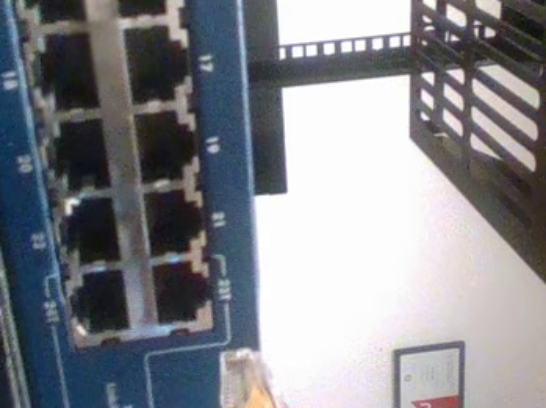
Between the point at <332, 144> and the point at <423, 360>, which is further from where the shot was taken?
point at <423, 360>
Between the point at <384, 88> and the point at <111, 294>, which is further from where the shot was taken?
point at <384, 88>
